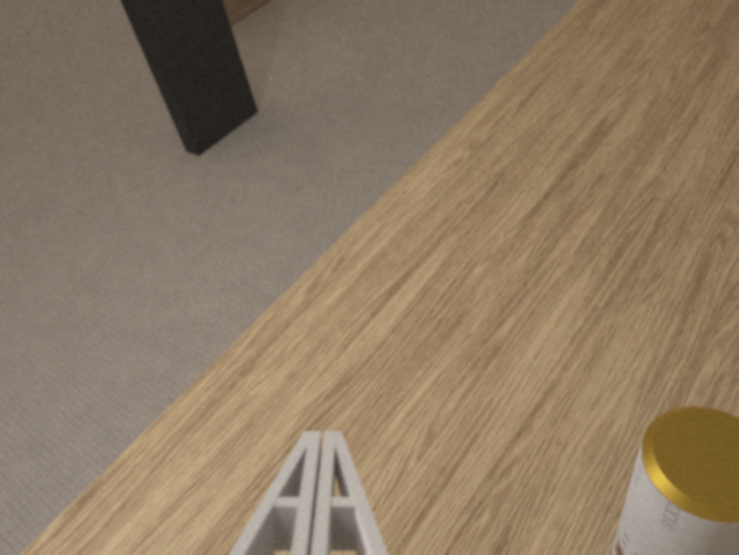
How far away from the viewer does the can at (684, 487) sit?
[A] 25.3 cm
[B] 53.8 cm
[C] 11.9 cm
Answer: A
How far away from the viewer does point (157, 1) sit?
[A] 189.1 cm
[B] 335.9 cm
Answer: A
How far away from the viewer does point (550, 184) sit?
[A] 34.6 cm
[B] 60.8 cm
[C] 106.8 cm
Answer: B
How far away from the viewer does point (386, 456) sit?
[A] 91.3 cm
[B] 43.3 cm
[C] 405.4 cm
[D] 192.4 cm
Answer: B
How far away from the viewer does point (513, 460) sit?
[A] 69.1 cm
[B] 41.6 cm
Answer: B
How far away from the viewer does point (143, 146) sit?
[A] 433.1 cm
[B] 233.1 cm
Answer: B
